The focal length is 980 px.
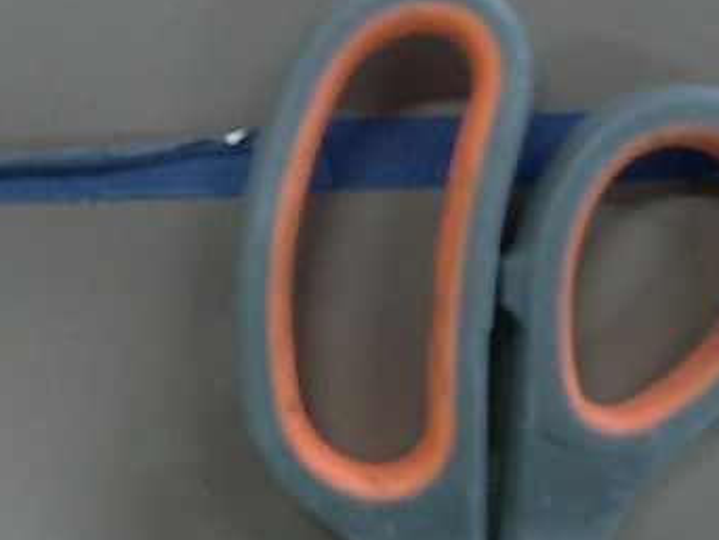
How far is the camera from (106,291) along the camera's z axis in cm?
13.7

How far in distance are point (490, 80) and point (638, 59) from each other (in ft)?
0.08

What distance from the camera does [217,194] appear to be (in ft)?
0.45

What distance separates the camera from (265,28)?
0.446 feet

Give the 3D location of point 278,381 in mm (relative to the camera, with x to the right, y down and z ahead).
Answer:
(-11, 15, 133)

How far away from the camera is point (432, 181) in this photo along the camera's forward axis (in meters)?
0.14

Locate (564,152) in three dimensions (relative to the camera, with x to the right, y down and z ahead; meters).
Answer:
(0.027, -0.016, 0.131)

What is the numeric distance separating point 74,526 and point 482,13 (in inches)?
3.58

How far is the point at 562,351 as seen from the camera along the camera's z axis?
0.428ft

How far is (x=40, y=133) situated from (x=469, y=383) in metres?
0.07

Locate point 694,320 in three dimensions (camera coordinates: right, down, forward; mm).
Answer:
(49, 7, 141)

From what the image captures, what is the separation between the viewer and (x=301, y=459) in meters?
0.13

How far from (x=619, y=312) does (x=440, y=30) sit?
0.05 m

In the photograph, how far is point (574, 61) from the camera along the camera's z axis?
13.8 centimetres

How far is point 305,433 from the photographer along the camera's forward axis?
13.3 cm

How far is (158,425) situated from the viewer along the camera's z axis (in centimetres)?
13.8

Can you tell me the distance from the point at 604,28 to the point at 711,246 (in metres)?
0.04

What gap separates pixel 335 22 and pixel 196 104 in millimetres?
22
